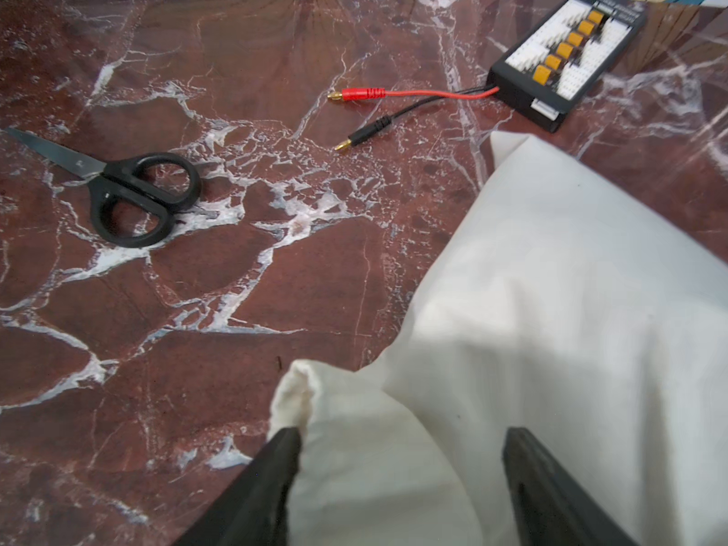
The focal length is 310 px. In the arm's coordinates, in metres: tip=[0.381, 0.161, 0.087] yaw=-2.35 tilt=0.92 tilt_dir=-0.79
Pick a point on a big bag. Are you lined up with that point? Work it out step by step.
Big bag: at (609, 330)
Where the gripper would land, going straight down: (401, 437)
Offset right in the picture ~ 0.068 m
Offset up in the picture ~ 0.031 m
Picture right, in the arm's axes = (cos(yaw), sin(yaw)) = (cos(-2.35), sin(-2.35)) = (-0.703, -0.711)
Picture up, in the arm's axes = (-sin(yaw), cos(yaw)) = (0.711, -0.703)
Move = offset right * picture right + offset up * picture up = 0.068 * (-0.703, -0.711) + 0.031 * (0.711, -0.703) = (-0.026, -0.070) m
Goal = tip + move = (0.381, 0.161) + (-0.026, -0.070) = (0.355, 0.091) m
Distance to move = sqrt((-0.026)**2 + (-0.070)**2) = 0.075 m
Lined up (within 0.02 m)? 0.075 >= 0.02, so no
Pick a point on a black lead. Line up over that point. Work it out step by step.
Black lead: at (370, 130)
Where the gripper would land, going straight down: (401, 437)
Offset right in the picture ~ -0.024 m
Offset up in the picture ~ 0.190 m
Picture right, in the arm's axes = (cos(yaw), sin(yaw)) = (cos(-2.35), sin(-2.35)) = (-0.703, -0.711)
Picture up, in the arm's axes = (-sin(yaw), cos(yaw)) = (0.711, -0.703)
Move = offset right * picture right + offset up * picture up = -0.024 * (-0.703, -0.711) + 0.190 * (0.711, -0.703) = (0.152, -0.117) m
Goal = tip + move = (0.381, 0.161) + (0.152, -0.117) = (0.533, 0.044) m
Distance to move = sqrt(0.152**2 + (-0.117)**2) = 0.192 m
Lined up before the move (within 0.02 m)? 0.192 >= 0.02, so no
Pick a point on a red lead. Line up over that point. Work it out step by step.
Red lead: at (364, 93)
Where the gripper would land, going straight down: (401, 437)
Offset right in the picture ~ -0.030 m
Offset up in the picture ~ 0.226 m
Picture right, in the arm's axes = (cos(yaw), sin(yaw)) = (cos(-2.35), sin(-2.35)) = (-0.703, -0.711)
Picture up, in the arm's axes = (-sin(yaw), cos(yaw)) = (0.711, -0.703)
Move = offset right * picture right + offset up * picture up = -0.030 * (-0.703, -0.711) + 0.226 * (0.711, -0.703) = (0.182, -0.138) m
Goal = tip + move = (0.381, 0.161) + (0.182, -0.138) = (0.563, 0.023) m
Distance to move = sqrt(0.182**2 + (-0.138)**2) = 0.228 m
Lined up before the move (within 0.02 m)? 0.228 >= 0.02, so no
